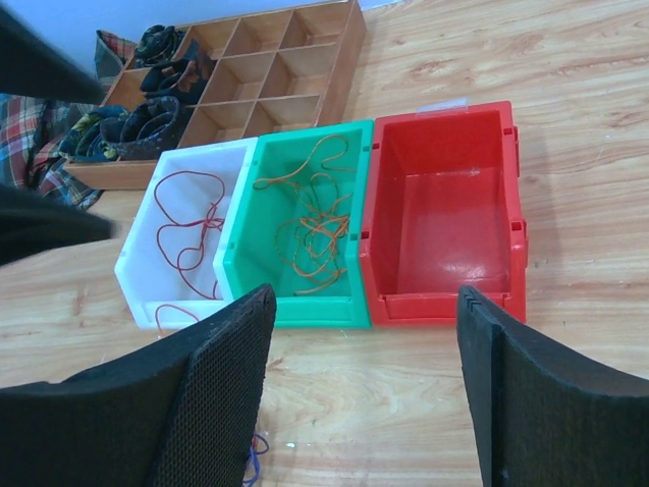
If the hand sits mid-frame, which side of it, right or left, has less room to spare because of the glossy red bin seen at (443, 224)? Right
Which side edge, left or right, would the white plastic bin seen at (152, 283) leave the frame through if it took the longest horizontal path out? Right
